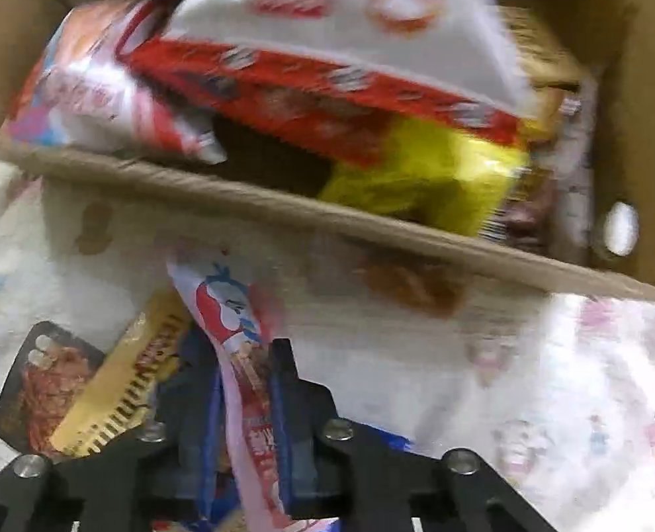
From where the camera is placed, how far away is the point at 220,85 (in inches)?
5.22

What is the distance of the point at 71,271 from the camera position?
0.539 feet

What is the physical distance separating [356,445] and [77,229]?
0.167 metres

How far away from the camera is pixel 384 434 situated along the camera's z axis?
0.485ft

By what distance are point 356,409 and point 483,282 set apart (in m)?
0.076

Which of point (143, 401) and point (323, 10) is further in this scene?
point (143, 401)

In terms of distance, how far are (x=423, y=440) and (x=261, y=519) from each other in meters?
0.073

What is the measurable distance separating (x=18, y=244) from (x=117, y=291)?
70 millimetres

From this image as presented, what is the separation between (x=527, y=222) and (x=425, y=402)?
0.084m

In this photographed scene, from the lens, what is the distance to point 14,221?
17.1cm

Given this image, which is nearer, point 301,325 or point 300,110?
point 300,110

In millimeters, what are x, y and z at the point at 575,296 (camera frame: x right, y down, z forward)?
(123, 15, 174)

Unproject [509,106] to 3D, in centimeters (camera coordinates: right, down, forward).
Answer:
(5.4, -4.4, 10.2)

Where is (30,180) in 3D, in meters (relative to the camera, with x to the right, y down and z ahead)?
(-0.163, -0.048, 0.180)

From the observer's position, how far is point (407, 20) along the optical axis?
99 millimetres

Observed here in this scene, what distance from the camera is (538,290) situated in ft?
0.564

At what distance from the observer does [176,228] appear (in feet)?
0.570

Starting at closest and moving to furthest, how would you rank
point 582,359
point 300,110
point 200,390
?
1. point 200,390
2. point 300,110
3. point 582,359

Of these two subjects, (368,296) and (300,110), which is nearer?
(300,110)

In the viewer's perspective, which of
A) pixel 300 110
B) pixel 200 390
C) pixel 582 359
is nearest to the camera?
pixel 200 390

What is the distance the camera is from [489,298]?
0.170m

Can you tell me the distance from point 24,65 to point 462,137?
203mm

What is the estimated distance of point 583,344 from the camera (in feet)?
0.535
